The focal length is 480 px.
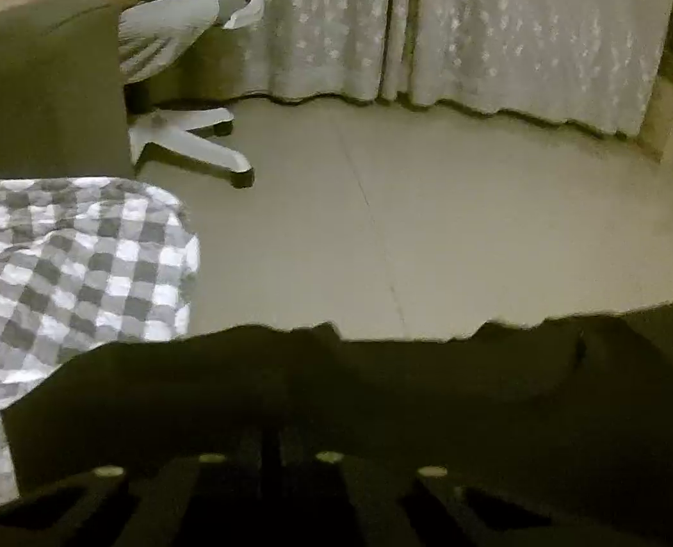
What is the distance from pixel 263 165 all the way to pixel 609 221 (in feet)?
3.097

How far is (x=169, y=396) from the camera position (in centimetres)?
16.6

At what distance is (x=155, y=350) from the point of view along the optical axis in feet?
0.632

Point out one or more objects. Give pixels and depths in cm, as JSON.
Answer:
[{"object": "black garment", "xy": [464, 396], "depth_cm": 18.7}, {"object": "grey-and-white checked blanket", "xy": [15, 308], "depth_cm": 21.1}, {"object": "white-based office chair", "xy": [195, 141], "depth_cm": 101.5}]

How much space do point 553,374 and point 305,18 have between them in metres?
1.398

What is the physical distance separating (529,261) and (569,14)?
41.09 inches

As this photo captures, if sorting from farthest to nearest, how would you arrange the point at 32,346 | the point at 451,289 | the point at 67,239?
1. the point at 451,289
2. the point at 67,239
3. the point at 32,346

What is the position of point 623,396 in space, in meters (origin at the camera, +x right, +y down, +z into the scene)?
(0.136, 0.052, 0.190)

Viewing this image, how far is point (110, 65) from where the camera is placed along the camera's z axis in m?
0.348

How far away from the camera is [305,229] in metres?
0.957

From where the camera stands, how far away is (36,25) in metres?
0.231

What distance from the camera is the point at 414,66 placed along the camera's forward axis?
1.442 meters

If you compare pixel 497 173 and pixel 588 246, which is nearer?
pixel 588 246

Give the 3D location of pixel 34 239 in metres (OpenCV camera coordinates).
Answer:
(-0.194, -0.027, 0.269)

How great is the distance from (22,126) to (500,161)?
132.1 cm

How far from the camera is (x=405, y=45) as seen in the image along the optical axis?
141.3cm

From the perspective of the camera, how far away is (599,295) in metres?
0.923

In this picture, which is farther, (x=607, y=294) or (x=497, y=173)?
(x=497, y=173)
